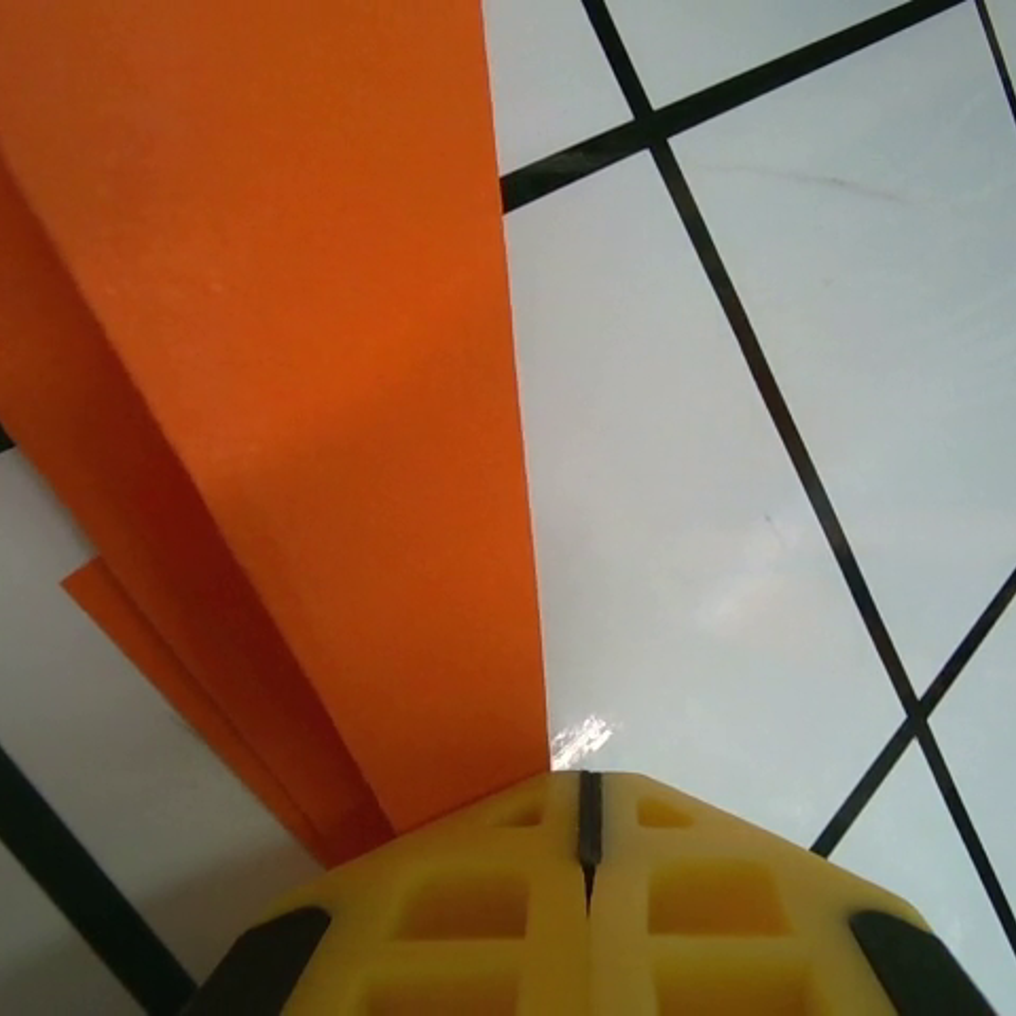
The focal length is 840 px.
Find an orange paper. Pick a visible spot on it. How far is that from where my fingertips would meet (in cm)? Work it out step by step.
Where the fingertips would meet: at (588, 817), depth ≈ 9.4 cm
Orange paper: at (257, 178), depth ≈ 6.4 cm
Forward = object depth - fingertip depth = 6.4 - 9.4 = -3.0 cm
Right of the fingertips ≈ -2.6 cm
Down from the fingertips ≈ -6.0 cm
Total distance = sqrt(forward^2 + right^2 + down^2) = sqrt((-3.0)^2 + (-2.6)^2 + (-6.0)^2) = 7.2 cm
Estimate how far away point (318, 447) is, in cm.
7.0
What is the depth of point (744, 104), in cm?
12.2
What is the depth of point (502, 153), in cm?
9.8
